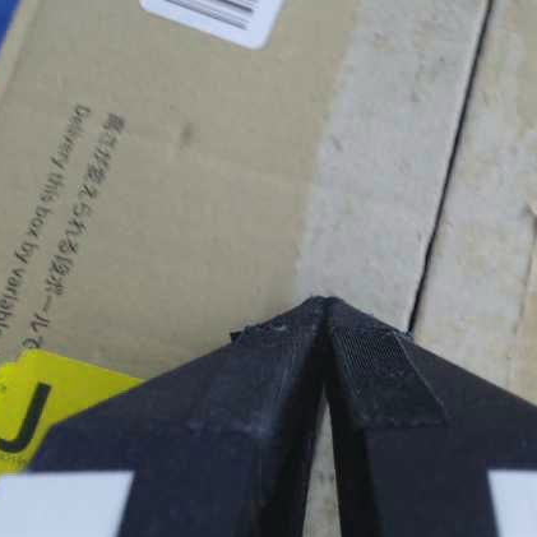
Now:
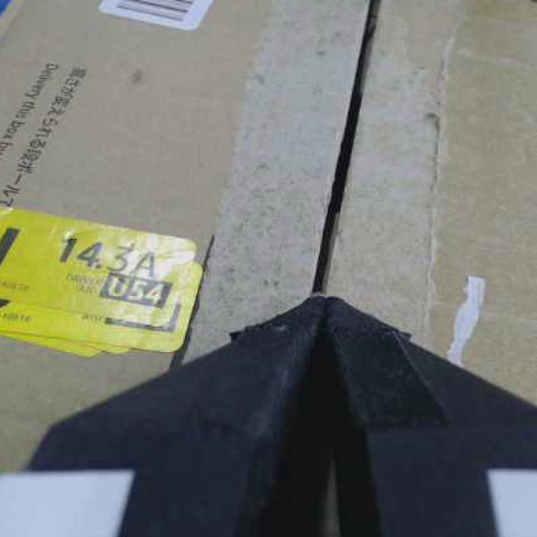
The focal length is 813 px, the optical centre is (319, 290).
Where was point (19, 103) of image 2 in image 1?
[44, 176]
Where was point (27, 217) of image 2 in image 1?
[59, 365]
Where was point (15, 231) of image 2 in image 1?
[47, 388]
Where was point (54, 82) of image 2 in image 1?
[85, 139]
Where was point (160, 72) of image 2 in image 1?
[214, 124]
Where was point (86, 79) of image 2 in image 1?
[124, 136]
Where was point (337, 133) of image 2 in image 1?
[422, 240]
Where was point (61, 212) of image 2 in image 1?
[99, 359]
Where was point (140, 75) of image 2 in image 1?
[191, 132]
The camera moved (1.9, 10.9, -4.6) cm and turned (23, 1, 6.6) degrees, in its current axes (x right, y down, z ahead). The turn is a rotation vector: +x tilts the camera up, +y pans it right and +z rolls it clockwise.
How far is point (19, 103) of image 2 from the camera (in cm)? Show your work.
In image 1: (44, 176)
Lens distortion: small
With the camera's turn undone = (44, 176) rotated by (-23, -1, -6.6) degrees = (26, 543)
Shift in y = 543 - 103 = 440 px
Pixels from centre = 543 - 290 = 253 px
Depth = (focal length × move down - pixels from centre × move ahead) / shift = (813 × 10.9 - 253 × (-4.6)) / 440 = (8861.7 - (-1163.8)) / 440 = 10025.5 / 440 = 22.8 cm
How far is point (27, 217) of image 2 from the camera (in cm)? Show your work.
In image 1: (59, 365)
Lens distortion: small
With the camera's turn undone = (59, 365) rotated by (-23, -1, -6.6) degrees = (38, 765)
Shift in y = 765 - 217 = 548 px
Pixels from centre = 765 - 290 = 475 px
Depth = (focal length × move down - pixels from centre × move ahead) / shift = (813 × 10.9 - 475 × (-4.6)) / 548 = (8861.7 - (-2185)) / 548 = 11046.7 / 548 = 20.2 cm
